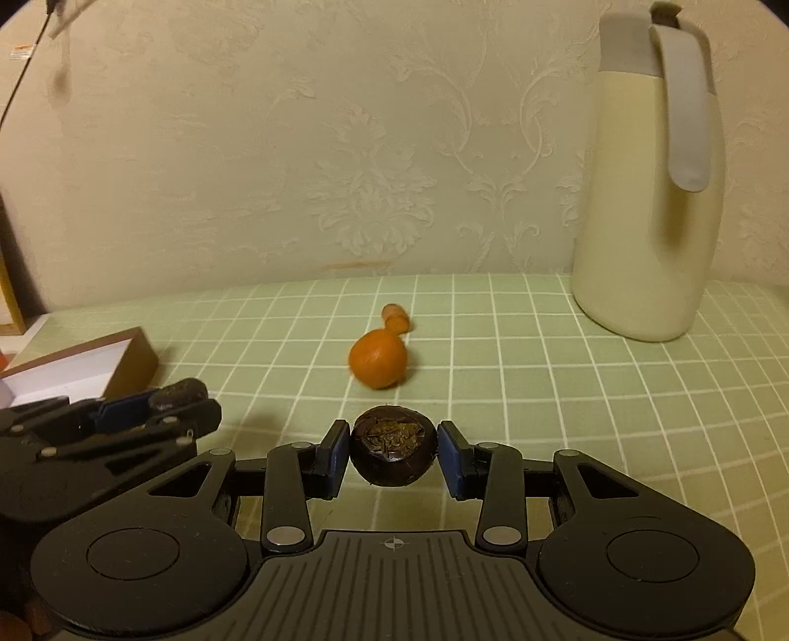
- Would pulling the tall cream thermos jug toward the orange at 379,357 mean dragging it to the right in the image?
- no
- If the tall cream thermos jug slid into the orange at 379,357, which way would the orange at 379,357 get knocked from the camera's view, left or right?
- left
